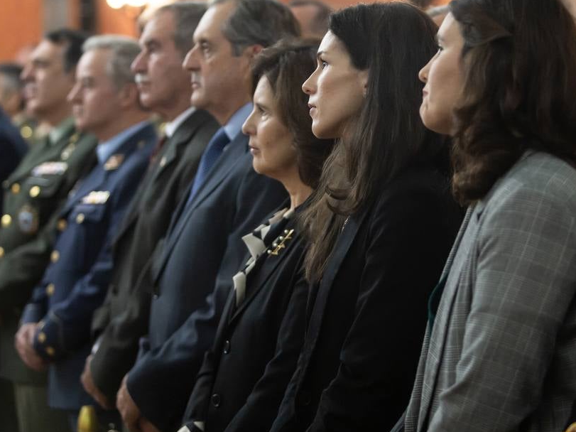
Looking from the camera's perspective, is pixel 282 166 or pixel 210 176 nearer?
pixel 282 166

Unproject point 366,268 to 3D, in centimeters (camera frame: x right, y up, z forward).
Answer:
(15, -10, 224)

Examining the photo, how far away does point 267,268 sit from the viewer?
8.88 ft

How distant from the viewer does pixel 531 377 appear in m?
1.86

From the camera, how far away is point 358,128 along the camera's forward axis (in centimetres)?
238

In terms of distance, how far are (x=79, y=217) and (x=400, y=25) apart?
2.04 metres

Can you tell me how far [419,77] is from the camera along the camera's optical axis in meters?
2.25

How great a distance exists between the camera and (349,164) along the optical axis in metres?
2.38

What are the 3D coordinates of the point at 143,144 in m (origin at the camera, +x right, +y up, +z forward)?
(-0.54, 0.27, 4.35)

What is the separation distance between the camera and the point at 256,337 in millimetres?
2647

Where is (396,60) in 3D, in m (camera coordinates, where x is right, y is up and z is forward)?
(0.23, 0.33, 2.41)

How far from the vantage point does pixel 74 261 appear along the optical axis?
418cm

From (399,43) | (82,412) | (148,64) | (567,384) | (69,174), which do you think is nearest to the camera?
(567,384)

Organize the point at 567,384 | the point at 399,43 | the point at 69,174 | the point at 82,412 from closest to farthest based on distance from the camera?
the point at 567,384 < the point at 399,43 < the point at 82,412 < the point at 69,174

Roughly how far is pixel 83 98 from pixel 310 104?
7.14ft

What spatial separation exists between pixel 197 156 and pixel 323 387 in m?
1.43

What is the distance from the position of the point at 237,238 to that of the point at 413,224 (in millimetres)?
926

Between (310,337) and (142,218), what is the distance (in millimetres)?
1476

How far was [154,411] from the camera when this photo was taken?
314 centimetres

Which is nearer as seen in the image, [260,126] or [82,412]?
[260,126]

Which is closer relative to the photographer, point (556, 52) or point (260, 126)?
point (556, 52)

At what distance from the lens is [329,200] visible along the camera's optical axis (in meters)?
2.41

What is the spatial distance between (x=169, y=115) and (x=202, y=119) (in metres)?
0.36
